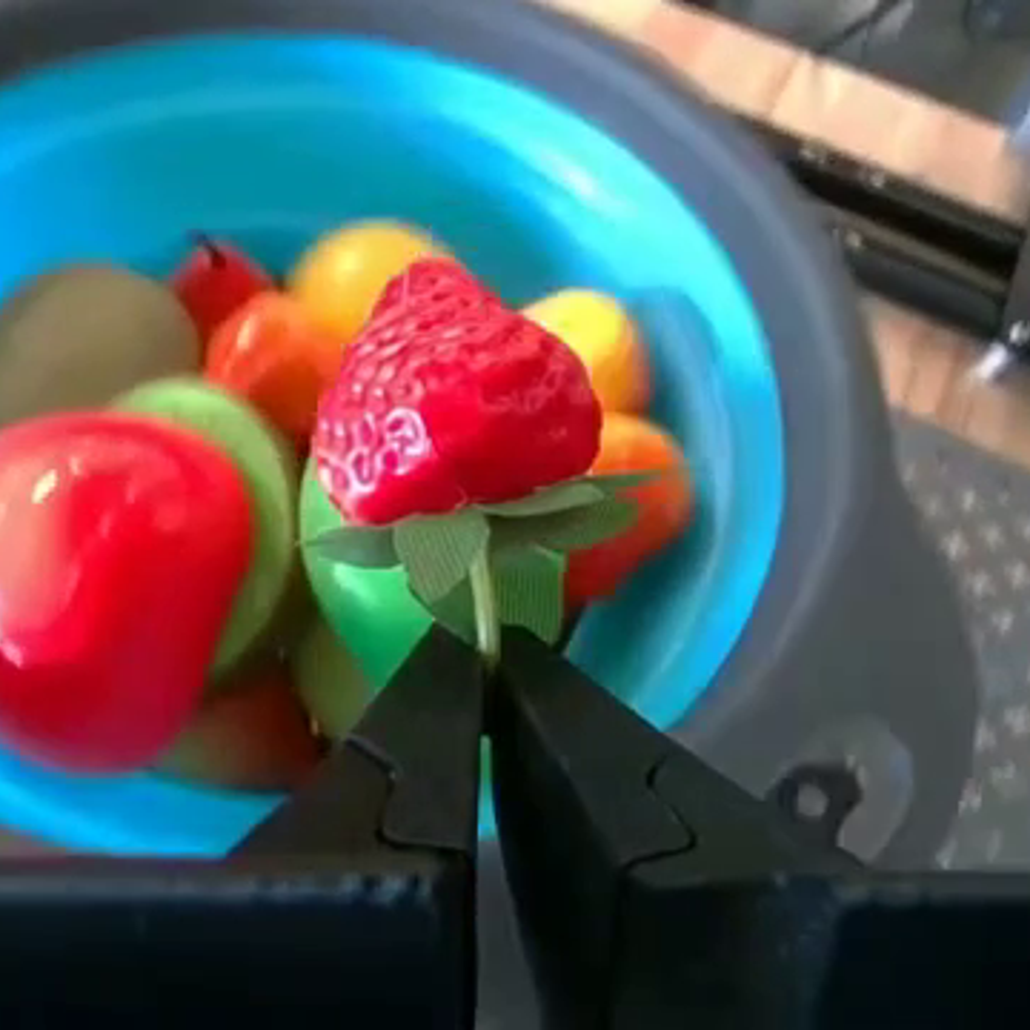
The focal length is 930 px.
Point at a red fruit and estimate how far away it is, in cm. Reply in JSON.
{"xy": [72, 559], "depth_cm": 12.7}
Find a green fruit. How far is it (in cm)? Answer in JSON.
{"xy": [90, 330], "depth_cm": 18.3}
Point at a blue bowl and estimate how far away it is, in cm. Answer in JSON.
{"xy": [52, 133], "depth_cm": 20.1}
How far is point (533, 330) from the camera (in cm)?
10.2
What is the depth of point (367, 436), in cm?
10.1
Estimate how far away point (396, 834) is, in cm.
6.1
